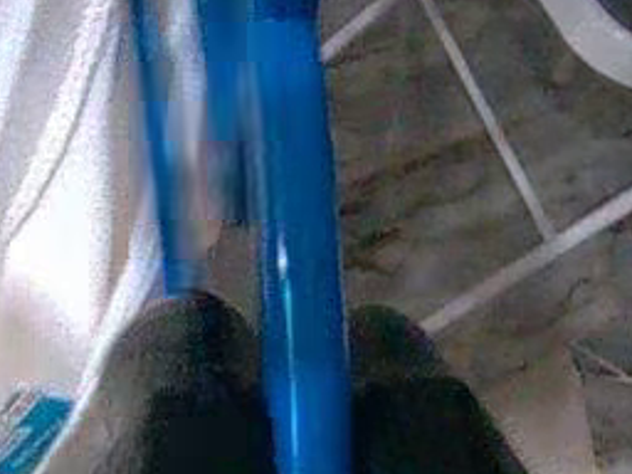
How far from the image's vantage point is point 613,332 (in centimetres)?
118.9

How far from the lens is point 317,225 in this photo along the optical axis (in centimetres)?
7.4

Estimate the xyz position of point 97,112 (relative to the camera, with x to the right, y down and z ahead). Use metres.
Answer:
(-0.031, -0.018, 0.140)

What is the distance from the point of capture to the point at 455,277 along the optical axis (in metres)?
1.131

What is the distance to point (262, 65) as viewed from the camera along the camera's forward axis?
3.12 inches

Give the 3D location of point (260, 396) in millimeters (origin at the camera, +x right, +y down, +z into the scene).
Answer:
(-4, 12, 71)

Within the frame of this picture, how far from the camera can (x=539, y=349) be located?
1.132m

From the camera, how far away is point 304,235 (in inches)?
2.88

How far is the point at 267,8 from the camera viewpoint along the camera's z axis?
8.1cm

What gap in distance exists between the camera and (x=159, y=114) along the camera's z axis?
133mm

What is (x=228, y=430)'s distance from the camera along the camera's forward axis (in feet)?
0.220
